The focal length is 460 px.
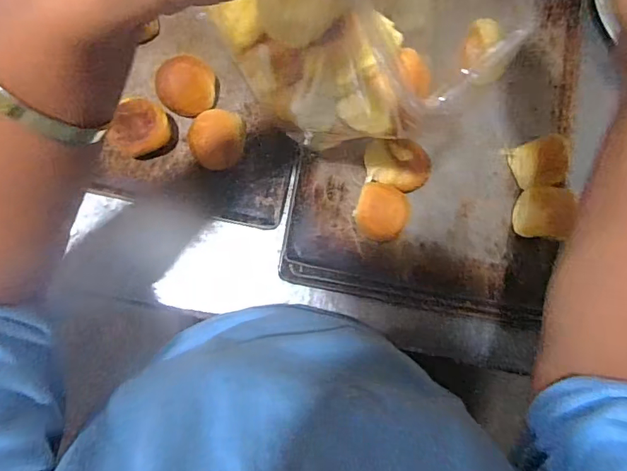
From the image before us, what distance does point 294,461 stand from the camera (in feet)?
0.801

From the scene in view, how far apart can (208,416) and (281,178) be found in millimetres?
308

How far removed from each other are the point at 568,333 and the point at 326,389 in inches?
7.00

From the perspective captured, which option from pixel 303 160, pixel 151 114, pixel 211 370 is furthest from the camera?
pixel 303 160

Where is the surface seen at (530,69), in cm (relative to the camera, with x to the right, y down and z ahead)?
(26.7, -20.4, 56.6)

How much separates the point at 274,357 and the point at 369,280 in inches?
8.40

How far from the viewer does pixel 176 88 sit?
0.470 meters

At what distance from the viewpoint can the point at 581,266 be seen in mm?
319

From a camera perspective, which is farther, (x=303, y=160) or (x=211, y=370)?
(x=303, y=160)

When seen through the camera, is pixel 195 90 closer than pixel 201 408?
No

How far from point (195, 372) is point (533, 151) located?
1.448ft

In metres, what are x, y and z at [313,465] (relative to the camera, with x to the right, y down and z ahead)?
(0.000, 0.122, 0.245)

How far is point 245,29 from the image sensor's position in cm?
34.1

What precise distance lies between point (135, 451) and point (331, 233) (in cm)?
32.0

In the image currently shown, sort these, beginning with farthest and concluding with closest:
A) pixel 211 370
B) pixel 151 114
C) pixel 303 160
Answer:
pixel 303 160
pixel 151 114
pixel 211 370

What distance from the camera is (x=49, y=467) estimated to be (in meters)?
0.210

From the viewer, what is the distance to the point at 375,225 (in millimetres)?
476

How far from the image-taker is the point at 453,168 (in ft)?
1.799

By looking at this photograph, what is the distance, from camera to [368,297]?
1.695ft

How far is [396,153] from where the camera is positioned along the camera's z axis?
1.620ft

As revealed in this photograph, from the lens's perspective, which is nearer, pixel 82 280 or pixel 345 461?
pixel 345 461

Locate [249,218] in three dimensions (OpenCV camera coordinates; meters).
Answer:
(-0.070, -0.019, 0.503)

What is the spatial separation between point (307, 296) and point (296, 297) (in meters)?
0.013
